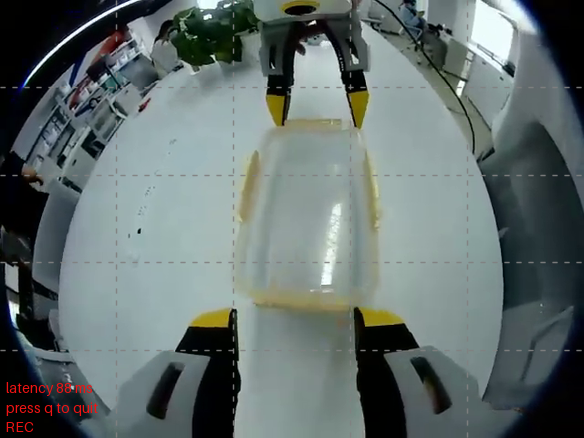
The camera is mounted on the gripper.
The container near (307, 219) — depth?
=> 22.6 cm.
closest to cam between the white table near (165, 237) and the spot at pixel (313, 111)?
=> The white table near (165, 237).
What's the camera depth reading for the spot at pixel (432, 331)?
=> 15.3 cm.
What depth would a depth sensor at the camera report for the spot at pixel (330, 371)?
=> 15.5 cm.
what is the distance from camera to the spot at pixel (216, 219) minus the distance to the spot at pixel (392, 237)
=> 3.8 cm.
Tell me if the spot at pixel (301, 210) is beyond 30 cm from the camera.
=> No.
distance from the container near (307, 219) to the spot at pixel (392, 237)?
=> 10.3 cm.
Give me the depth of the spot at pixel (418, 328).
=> 15.8 cm.
